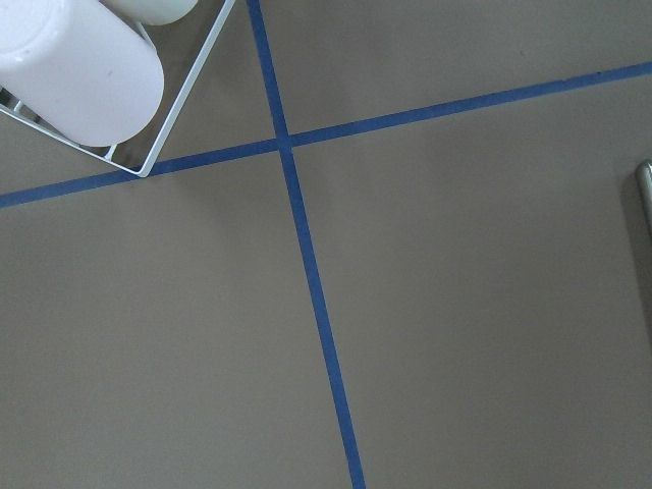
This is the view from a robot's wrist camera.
- the surface at (585, 363) z distance from camera: 0.38 metres
- depth to the surface at (125, 59): 0.25 metres
- the surface at (265, 113) distance to camera: 0.37 metres
- camera-to-surface at (643, 61) distance: 0.39 metres
- spatial distance the surface at (643, 61) to the surface at (585, 363): 0.25 metres
- spatial distance the surface at (210, 436) to the surface at (550, 198): 0.33 metres
